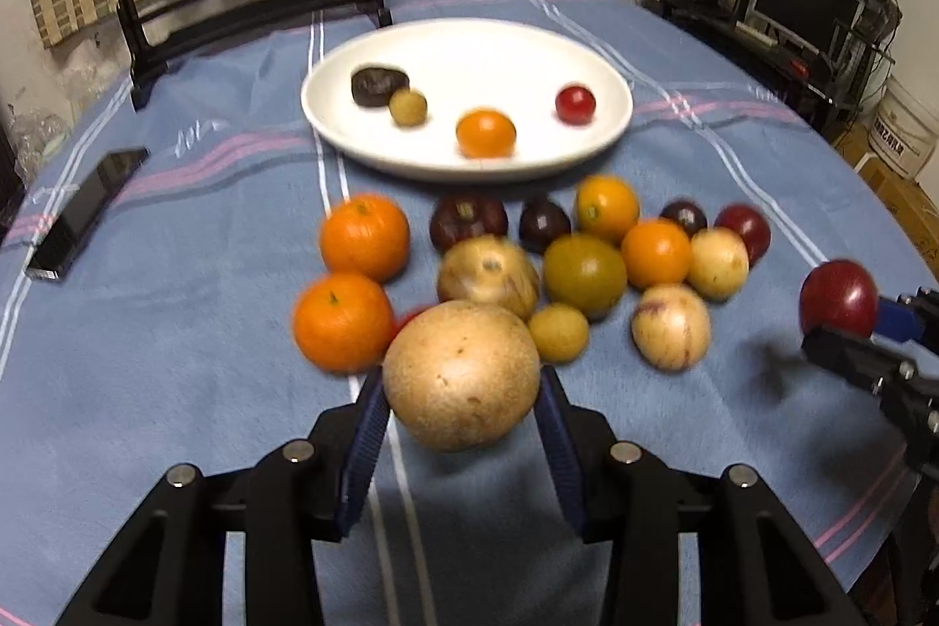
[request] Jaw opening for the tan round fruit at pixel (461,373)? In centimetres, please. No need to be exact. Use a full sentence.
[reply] For the tan round fruit at pixel (461,373), the width is 4 cm.
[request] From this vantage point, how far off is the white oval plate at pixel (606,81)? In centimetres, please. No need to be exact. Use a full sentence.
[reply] The range from the camera to the white oval plate at pixel (606,81) is 30 cm.
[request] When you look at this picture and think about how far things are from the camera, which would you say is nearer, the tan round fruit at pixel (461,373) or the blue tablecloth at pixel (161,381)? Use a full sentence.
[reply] Of the tan round fruit at pixel (461,373) and the blue tablecloth at pixel (161,381), nearest the camera position is the tan round fruit.
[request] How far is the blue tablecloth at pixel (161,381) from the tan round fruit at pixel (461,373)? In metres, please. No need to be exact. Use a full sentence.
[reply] The distance separating the blue tablecloth at pixel (161,381) and the tan round fruit at pixel (461,373) is roughly 0.17 m.
